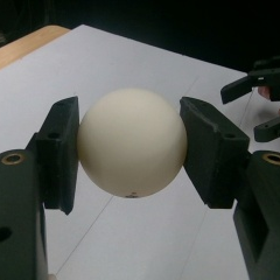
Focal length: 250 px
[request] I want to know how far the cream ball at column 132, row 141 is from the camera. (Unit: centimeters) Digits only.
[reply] 9.5
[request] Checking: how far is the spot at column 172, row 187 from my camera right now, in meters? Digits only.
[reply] 0.291
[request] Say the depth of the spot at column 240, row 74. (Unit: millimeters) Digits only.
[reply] 488
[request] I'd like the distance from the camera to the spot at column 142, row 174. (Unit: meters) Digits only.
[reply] 0.097
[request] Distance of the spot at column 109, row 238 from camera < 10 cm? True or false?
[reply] false
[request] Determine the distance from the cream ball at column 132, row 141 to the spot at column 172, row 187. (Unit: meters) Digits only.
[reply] 0.206
